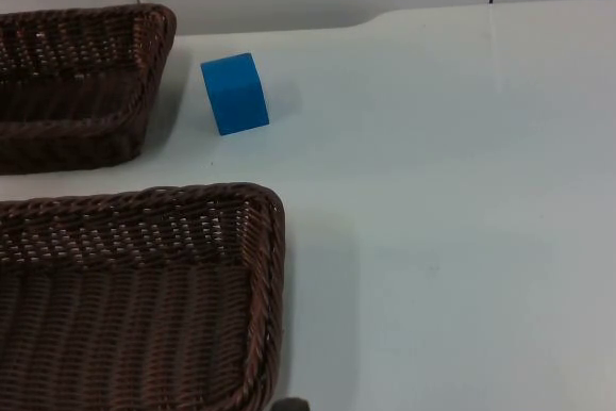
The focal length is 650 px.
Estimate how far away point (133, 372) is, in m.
0.447
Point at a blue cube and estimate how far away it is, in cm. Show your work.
Position in the image: (230, 78)
Edges: (226, 58), (244, 129)
Apparent size = √((244 − 226)² + (129 − 58)²) = 73 px
Physical size ≈ 6.6 cm
Distance = focal length × physical size ÷ apparent size = 650 × 6.6 ÷ 73 = 58.8 cm
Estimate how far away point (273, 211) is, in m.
0.456
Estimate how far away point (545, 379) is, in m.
0.425
